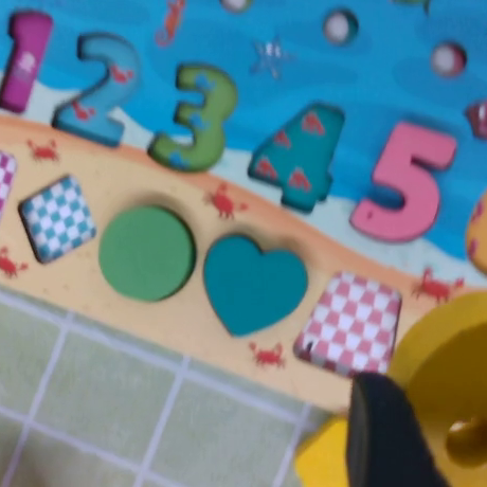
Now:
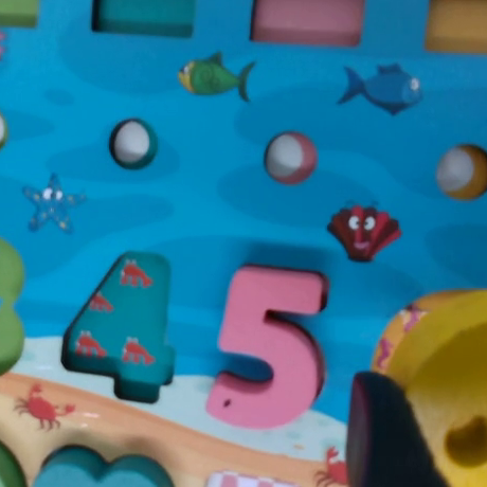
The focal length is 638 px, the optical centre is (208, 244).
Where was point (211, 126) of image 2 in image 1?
[399, 26]
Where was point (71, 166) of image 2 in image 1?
[292, 33]
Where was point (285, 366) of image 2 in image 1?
[414, 199]
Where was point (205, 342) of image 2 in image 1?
[357, 177]
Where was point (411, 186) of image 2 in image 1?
out of view
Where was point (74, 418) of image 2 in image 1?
[246, 214]
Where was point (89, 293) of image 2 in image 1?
[279, 126]
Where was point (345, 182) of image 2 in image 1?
[482, 83]
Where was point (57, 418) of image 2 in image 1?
[233, 212]
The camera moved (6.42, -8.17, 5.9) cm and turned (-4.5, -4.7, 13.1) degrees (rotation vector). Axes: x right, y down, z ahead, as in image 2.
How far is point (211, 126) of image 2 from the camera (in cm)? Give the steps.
In image 1: (399, 26)
Lens distortion: small
With the camera's turn undone = (399, 26) rotated by (4.5, 4.7, -13.1) degrees = (400, -84)
Parallax in y = -84 - 126 = -210 px
Pixels from centre = -84 - 244 = -328 px
Depth = (focal length × move down - pixels from centre × move ahead) / parallax = (638 × (-8.17) - (-328) × 5.9) / (-210) = (-5212.46 - (-1935.2)) / (-210) = -3277.26 / (-210) = 15.6 cm
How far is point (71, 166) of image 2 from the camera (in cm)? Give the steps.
In image 1: (292, 33)
Lens distortion: small
With the camera's turn undone = (292, 33) rotated by (4.5, 4.7, -13.1) degrees = (291, -47)
Parallax in x = 291 - 71 = 220 px
Pixels from centre = 291 - 208 = 83 px
Depth = (focal length × move right - pixels from centre × move ahead) / parallax = (638 × 6.42 - 83 × 5.9) / 220 = (4095.96 - 489.7) / 220 = 3606.26 / 220 = 16.4 cm
